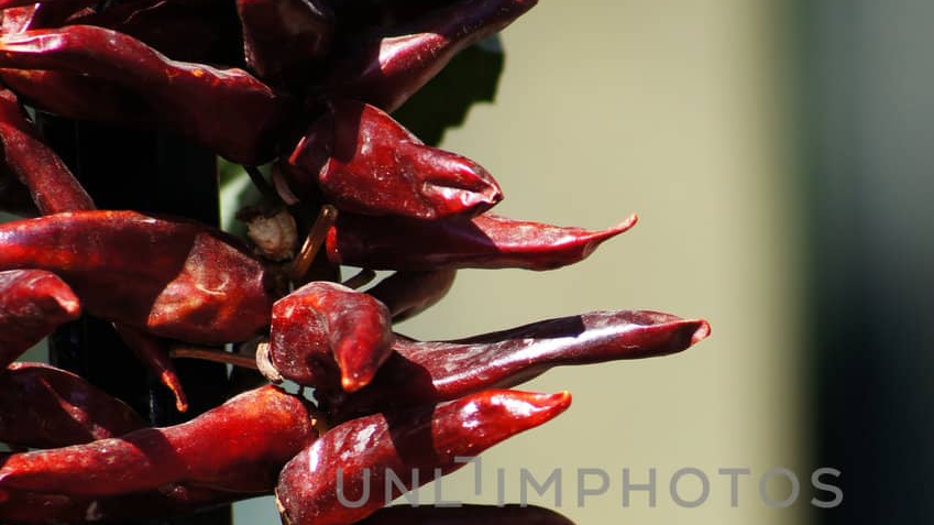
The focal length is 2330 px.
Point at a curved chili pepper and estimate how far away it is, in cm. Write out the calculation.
Position in the image: (522, 354)
Opposite edges: (349, 400), (705, 323)
Span in pixels = sqrt((705 - 349)^2 + (400 - 323)^2) = 364 px
Actual span: about 7.6 cm
Distance from the camera = focal length * actual span / span in pixels = 2330 * 7.6 / 364 = 48.6 cm
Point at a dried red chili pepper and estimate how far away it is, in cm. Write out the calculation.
Position in the image: (462, 241)
Opposite edges: (328, 244), (635, 223)
Span in pixels = sqrt((635 - 328)^2 + (244 - 223)^2) = 308 px
Actual span: about 6.6 cm
Distance from the camera = focal length * actual span / span in pixels = 2330 * 6.6 / 308 = 49.9 cm
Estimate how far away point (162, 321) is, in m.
0.488
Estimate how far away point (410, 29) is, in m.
0.498
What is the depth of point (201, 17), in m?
0.498
